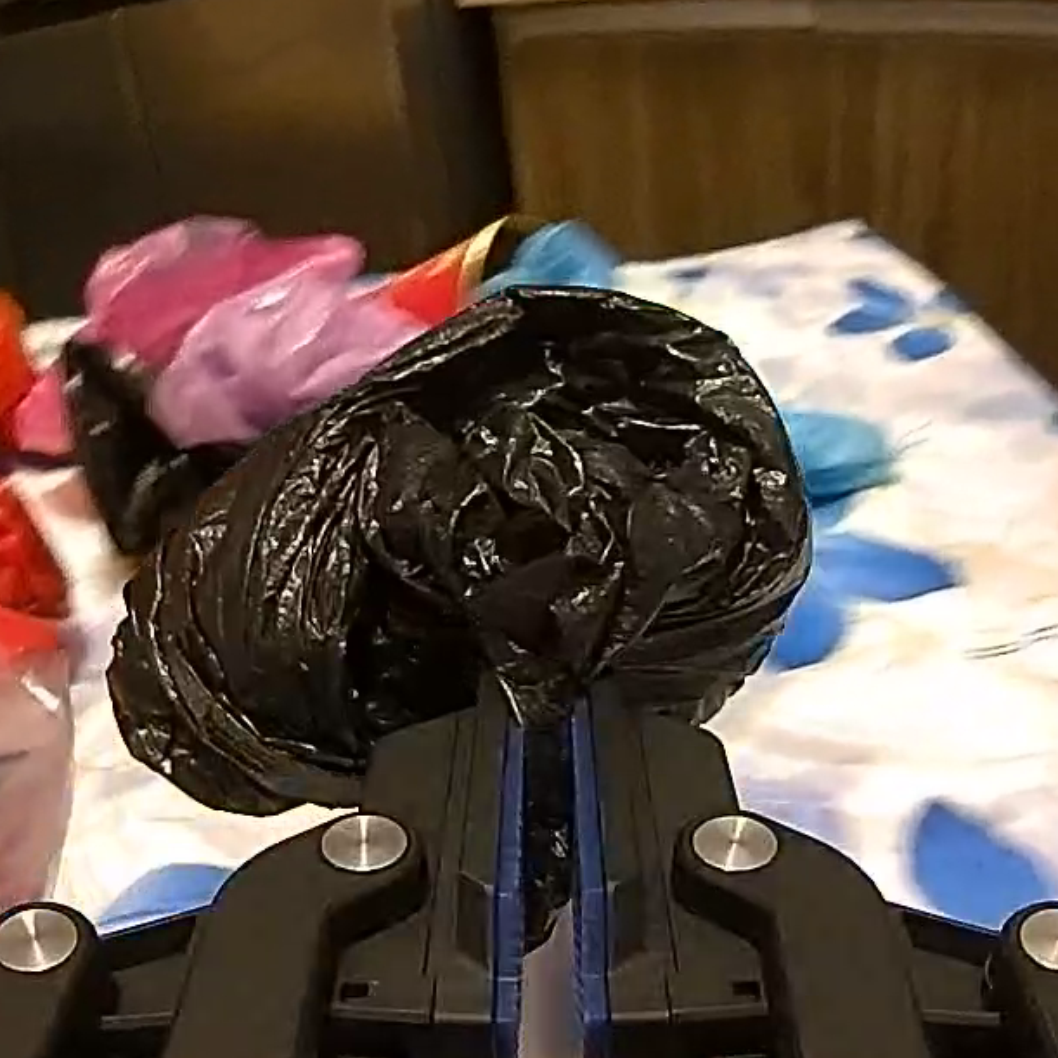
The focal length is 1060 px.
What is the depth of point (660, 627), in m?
0.118
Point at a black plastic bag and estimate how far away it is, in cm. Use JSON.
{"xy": [560, 492], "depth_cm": 12.2}
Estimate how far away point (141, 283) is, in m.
0.349
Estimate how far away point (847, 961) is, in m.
0.063
